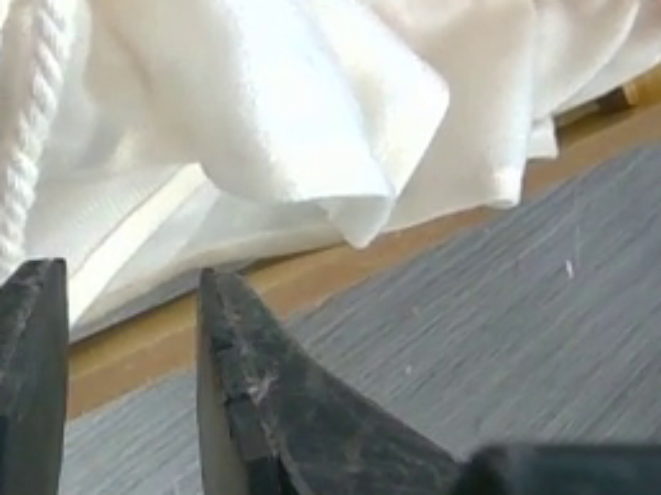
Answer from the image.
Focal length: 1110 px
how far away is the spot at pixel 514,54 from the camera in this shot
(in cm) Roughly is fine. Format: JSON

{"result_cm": 30}

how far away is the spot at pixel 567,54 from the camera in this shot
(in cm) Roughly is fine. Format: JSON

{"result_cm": 33}

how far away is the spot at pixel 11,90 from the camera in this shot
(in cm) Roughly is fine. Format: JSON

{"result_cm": 16}

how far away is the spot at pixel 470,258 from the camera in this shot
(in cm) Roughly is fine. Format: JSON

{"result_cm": 48}

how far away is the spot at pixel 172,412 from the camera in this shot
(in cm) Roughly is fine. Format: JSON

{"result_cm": 38}

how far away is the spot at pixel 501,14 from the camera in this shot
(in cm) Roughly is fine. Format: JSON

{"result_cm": 30}

